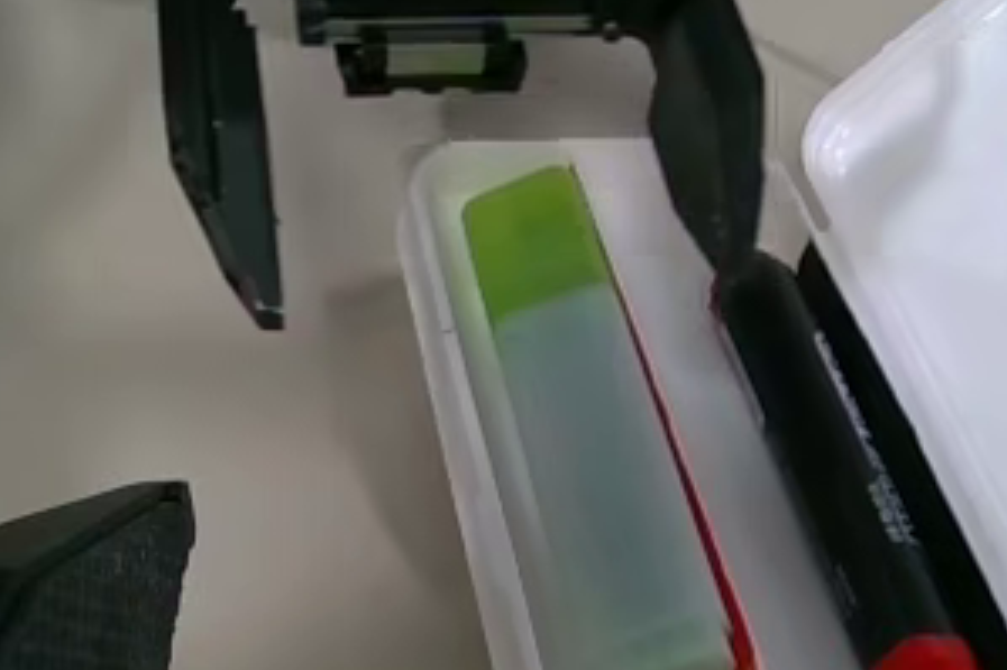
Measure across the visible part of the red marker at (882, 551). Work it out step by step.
True span ≈ 1.6 cm
Edges: (830, 573), (914, 538)
Apparent span = √((914 - 830)² + (573 - 538)²) = 91 px
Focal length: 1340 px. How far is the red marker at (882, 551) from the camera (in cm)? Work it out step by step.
Distance from the camera = focal length × true span / apparent span = 1340 × 1.6 / 91 = 23.6 cm
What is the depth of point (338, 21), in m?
0.258
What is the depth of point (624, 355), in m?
0.251
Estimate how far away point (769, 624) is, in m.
0.240
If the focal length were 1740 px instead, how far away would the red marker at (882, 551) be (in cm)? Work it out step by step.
Distance from the camera = focal length × true span / apparent span = 1740 × 1.6 / 91 = 30.6 cm
